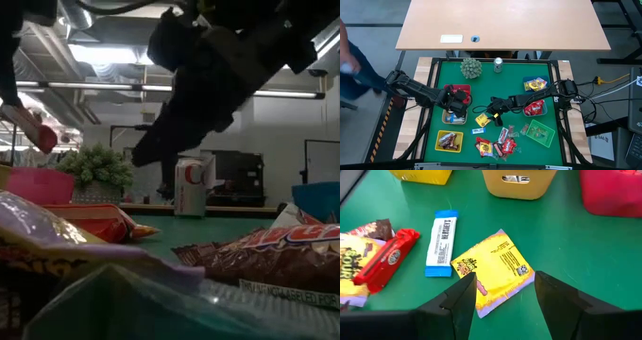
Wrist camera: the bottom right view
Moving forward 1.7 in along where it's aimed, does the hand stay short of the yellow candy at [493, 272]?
yes
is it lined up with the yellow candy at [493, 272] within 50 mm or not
yes
